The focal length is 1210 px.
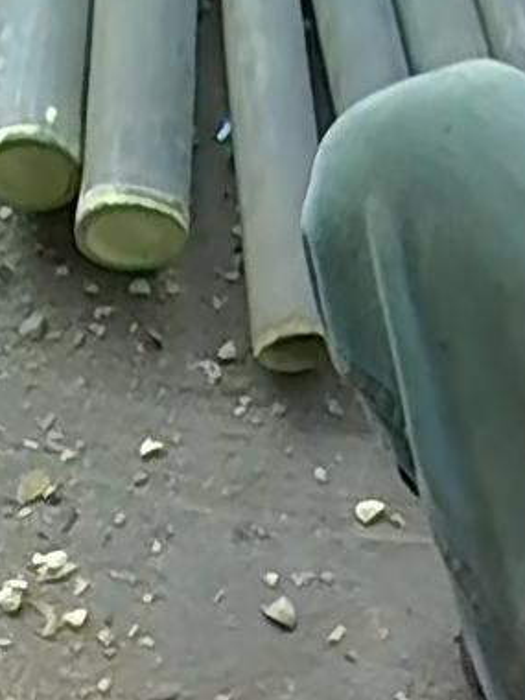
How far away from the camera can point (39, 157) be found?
0.898 metres

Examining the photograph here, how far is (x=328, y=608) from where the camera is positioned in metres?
0.791

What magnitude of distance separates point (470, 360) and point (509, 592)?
0.290 ft

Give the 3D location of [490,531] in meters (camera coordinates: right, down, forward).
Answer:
(0.086, 0.068, 0.454)

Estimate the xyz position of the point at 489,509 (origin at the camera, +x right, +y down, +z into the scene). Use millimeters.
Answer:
(85, 60, 454)

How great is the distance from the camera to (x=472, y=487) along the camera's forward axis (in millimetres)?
455

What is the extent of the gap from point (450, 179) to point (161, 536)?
43.6 centimetres

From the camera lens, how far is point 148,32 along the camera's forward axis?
38.22 inches

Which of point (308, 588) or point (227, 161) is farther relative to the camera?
point (227, 161)

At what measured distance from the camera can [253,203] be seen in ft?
2.963

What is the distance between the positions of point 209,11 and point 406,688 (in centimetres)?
55.7

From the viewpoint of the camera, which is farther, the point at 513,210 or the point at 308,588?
the point at 308,588

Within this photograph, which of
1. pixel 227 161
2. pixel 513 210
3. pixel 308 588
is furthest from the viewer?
pixel 227 161

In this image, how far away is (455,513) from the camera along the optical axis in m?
0.461

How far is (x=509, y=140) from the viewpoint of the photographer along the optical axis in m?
0.451

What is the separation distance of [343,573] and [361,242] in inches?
15.10

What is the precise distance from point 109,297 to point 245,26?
0.781ft

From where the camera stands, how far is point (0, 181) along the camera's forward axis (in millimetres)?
919

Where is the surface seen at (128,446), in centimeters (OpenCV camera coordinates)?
(-9.6, 6.9, 85.7)

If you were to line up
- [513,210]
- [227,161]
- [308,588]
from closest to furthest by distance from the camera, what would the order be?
[513,210], [308,588], [227,161]

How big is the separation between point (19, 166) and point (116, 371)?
0.166 m

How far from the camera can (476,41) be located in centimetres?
95.9
